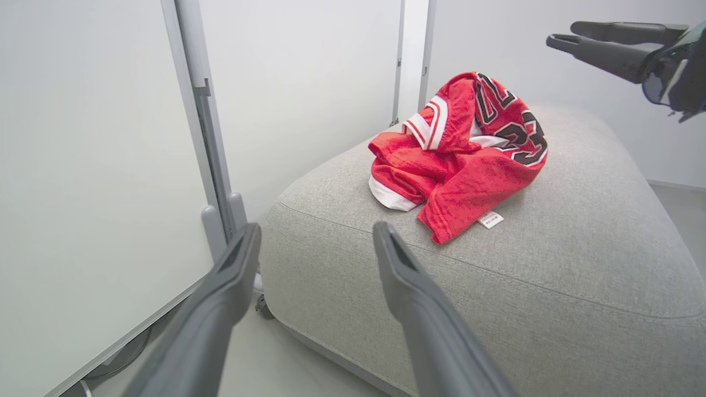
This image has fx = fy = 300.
I'd like to know the distance between the clothing and the seat. In m, please. Round it. Leave out the unit.
0.15

what depth is the grey post at
In m, please. Round it. Leave out the unit.
0.62

The clothing and the seat: which of them is farther from the lens?
clothing

Quick check: width of the clothing? In m, please. Round it. Leave out the unit.
0.21

